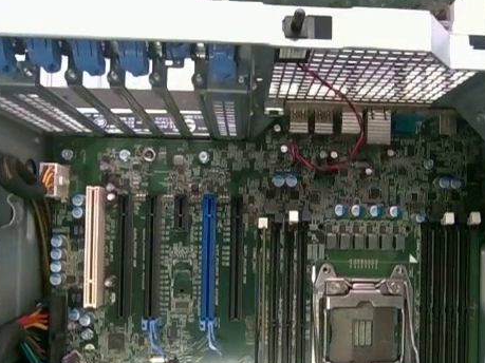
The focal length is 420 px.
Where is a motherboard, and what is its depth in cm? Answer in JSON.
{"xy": [215, 263], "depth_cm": 31.1}
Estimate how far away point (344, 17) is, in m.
0.166
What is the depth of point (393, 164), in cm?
32.0
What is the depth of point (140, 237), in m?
0.310
